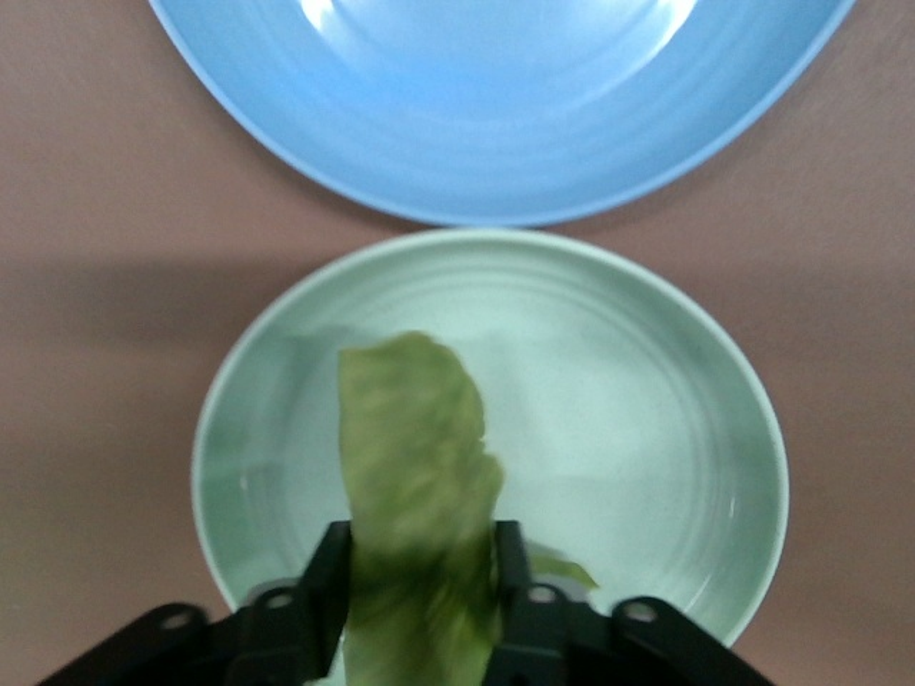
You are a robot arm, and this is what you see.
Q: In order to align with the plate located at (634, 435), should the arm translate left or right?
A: right
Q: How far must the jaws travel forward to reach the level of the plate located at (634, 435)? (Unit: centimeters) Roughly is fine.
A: around 3 cm
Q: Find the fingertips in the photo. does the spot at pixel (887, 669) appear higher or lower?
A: lower
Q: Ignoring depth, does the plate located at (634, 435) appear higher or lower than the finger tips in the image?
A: higher
